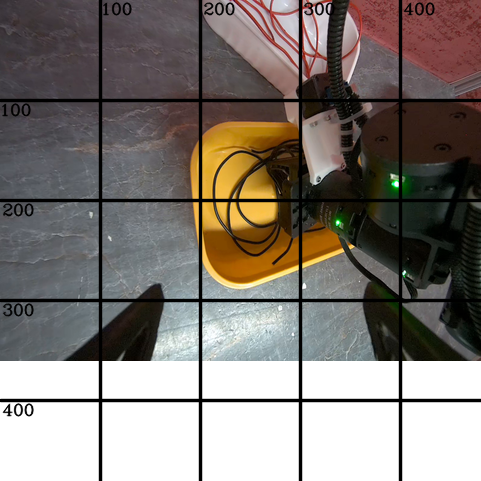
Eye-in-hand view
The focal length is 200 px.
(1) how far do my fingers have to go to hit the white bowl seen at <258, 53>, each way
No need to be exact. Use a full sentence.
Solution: The move that takes the tool tip to the white bowl seen at <258, 53>, in its own frame, is 0.00 meters left, 0.11 meters up and 0.26 meters forward.
